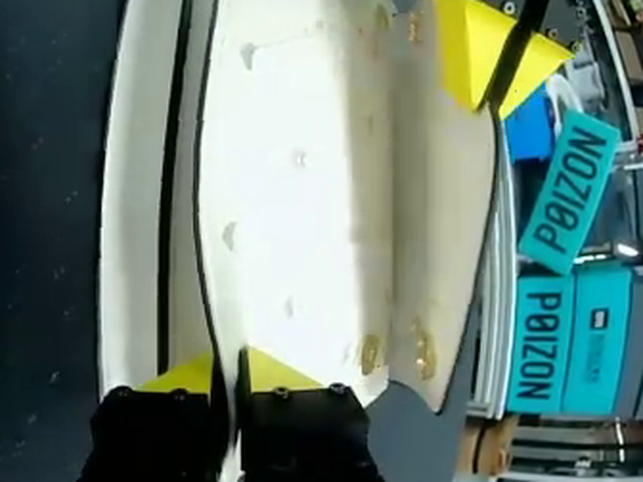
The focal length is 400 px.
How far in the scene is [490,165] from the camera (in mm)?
121

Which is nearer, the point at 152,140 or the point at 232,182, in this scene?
the point at 232,182

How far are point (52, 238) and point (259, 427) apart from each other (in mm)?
80

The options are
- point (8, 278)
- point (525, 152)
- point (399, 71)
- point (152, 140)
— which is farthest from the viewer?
point (525, 152)

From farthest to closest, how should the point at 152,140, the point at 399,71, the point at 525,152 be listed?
the point at 525,152 > the point at 399,71 > the point at 152,140

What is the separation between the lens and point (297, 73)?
4.64 inches

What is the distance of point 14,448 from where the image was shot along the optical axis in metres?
0.084

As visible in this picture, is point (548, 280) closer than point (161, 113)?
No

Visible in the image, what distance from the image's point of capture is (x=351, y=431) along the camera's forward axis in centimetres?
7.8

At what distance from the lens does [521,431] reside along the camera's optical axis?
7.724 ft

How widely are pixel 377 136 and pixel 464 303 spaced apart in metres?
0.076

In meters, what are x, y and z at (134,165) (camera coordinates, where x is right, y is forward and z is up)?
(-0.060, 0.120, 0.024)

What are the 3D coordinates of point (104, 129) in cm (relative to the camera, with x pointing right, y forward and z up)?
(-6.9, 11.3, 3.6)

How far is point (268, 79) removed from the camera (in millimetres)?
108

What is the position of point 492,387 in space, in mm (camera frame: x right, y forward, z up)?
(439, 901, -363)

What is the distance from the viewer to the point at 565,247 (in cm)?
80.7

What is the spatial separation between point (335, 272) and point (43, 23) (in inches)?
5.19

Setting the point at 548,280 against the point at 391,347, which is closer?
the point at 391,347

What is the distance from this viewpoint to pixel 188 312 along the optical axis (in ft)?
0.389

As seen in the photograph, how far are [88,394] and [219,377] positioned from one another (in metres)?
0.051

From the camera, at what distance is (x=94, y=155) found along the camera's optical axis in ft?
0.361

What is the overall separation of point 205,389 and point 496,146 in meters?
0.108

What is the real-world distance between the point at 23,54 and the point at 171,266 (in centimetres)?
8.5
